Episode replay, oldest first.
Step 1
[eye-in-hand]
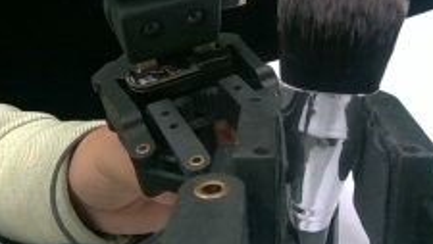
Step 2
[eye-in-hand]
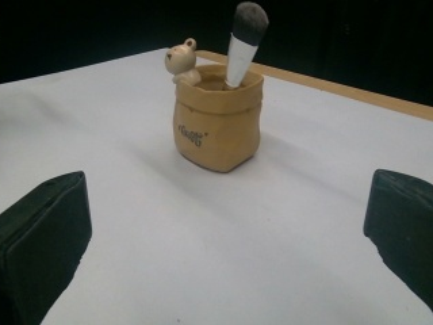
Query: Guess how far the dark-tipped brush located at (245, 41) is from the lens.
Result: About 19.3 cm
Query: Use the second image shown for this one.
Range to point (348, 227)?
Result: About 21.8 cm
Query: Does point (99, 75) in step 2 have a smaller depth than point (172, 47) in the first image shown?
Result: No
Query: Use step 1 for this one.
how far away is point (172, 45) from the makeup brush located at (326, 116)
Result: About 12.5 cm
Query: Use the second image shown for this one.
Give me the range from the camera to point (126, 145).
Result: About 31.5 cm
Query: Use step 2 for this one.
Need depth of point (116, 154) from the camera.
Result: About 29.7 cm
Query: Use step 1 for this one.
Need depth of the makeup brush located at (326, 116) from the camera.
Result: About 8.6 cm
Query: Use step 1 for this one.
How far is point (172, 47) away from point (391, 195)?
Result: About 14.4 cm
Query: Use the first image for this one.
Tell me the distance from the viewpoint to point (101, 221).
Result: About 26.2 cm
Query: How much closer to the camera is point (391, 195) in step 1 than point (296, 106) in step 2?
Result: 32.4 cm
